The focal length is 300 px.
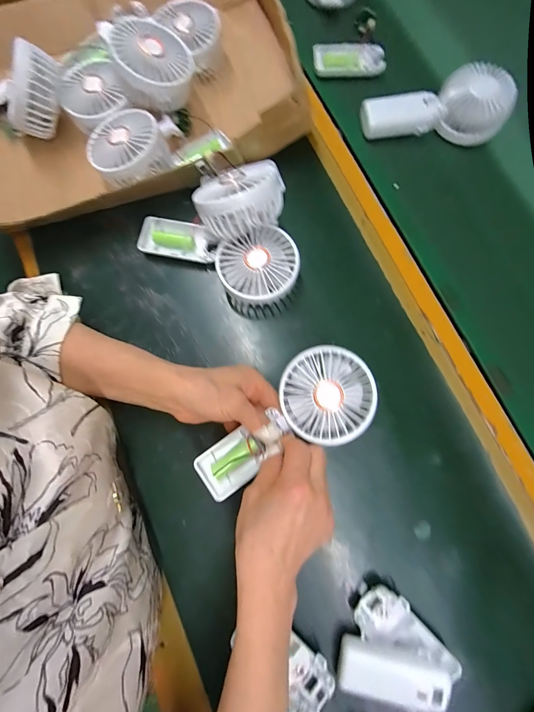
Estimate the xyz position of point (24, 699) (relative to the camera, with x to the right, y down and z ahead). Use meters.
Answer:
(-0.121, 0.171, 0.152)

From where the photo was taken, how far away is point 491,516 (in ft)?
0.976

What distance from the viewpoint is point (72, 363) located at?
0.269 m

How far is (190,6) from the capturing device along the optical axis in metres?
0.381

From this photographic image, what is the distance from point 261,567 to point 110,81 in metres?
0.541

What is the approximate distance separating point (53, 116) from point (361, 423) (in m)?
0.490

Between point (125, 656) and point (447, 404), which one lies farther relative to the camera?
point (447, 404)

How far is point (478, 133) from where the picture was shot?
395 mm

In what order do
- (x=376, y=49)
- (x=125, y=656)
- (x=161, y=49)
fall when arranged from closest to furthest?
1. (x=125, y=656)
2. (x=161, y=49)
3. (x=376, y=49)

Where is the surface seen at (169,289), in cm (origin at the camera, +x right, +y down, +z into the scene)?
(-11.7, -7.9, 36.5)

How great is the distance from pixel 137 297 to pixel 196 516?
0.252 meters

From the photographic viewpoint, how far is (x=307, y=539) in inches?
9.08

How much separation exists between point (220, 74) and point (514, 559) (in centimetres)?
67.1

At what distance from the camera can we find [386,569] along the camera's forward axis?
0.311 metres

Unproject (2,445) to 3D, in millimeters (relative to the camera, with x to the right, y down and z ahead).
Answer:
(-168, 57, 193)

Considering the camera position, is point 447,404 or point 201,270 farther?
point 201,270

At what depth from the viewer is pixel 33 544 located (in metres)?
0.183

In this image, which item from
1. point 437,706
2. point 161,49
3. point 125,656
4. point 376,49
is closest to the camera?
point 125,656

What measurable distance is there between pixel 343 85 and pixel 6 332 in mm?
520

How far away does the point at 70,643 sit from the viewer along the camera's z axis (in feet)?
0.573

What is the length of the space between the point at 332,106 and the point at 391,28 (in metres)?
0.150

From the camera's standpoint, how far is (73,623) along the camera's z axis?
0.184m

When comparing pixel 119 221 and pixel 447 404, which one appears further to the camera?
pixel 119 221
